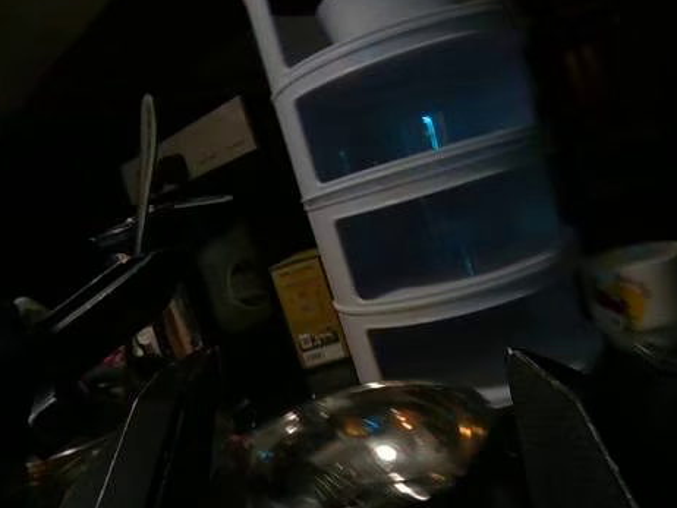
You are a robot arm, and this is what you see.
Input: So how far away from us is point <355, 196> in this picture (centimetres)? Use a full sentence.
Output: From where the picture was taken, point <355, 196> is about 49.0 cm away.
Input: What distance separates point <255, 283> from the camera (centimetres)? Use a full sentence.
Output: In camera coordinates, point <255, 283> has a depth of 74.9 cm.
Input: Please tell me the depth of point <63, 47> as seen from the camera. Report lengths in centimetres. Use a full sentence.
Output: From where the picture was taken, point <63, 47> is about 84.9 cm away.
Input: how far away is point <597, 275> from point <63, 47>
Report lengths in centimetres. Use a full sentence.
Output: Between point <63, 47> and point <597, 275>, the distance is 76.6 cm.
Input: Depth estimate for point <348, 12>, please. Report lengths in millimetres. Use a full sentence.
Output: The depth of point <348, 12> is 496 mm.
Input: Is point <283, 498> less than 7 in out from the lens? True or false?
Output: False.
